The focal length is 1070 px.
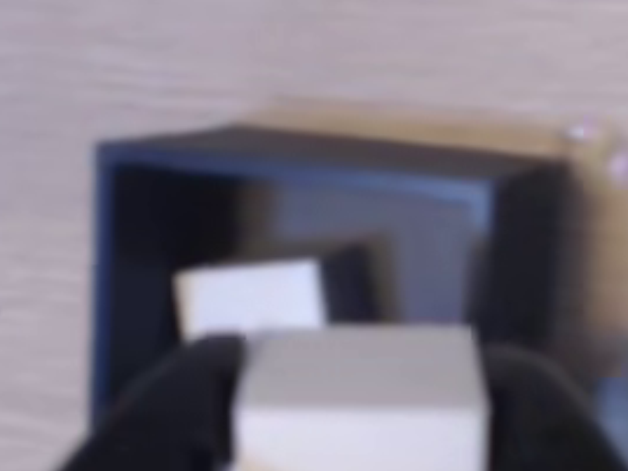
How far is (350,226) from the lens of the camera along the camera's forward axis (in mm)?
176

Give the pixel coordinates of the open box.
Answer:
[301,162]

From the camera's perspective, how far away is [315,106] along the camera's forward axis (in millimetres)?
179

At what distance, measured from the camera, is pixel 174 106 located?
7.33 inches

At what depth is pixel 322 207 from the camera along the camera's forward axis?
0.583ft

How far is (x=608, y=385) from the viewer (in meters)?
0.166
